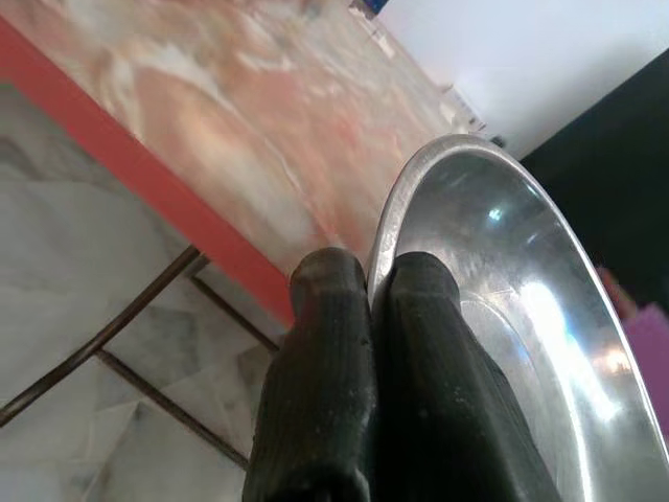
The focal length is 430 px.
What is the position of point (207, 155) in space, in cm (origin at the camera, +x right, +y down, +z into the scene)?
(-5.4, -4.0, 17.5)

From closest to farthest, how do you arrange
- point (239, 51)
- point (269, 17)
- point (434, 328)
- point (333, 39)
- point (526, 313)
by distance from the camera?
point (434, 328) < point (526, 313) < point (239, 51) < point (269, 17) < point (333, 39)

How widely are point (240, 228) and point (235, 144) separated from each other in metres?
0.05

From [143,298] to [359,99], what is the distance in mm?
518

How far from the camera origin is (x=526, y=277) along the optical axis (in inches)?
8.28

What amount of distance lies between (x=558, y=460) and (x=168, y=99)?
0.23 meters

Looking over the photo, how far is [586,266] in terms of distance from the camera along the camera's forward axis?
20.9 centimetres

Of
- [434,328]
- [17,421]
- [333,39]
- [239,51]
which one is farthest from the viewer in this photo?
[17,421]

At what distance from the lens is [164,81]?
18.7 cm

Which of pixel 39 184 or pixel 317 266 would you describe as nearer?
pixel 317 266

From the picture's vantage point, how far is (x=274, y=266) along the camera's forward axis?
0.17 metres

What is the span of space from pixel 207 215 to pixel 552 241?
16.2 cm

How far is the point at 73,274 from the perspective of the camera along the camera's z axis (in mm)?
863

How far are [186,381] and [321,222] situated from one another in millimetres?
807

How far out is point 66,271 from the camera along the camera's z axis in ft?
2.81

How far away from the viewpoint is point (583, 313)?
21.3cm

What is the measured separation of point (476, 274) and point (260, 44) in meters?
0.22

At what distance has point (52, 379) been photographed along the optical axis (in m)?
0.67

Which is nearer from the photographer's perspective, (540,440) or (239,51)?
(540,440)

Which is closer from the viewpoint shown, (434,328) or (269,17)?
(434,328)

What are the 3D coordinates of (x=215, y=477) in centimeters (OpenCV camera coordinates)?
(-24.1, 44.6, 83.4)

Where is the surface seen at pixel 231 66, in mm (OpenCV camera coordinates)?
(-61, -108, 243)

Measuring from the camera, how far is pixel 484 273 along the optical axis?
0.20 metres
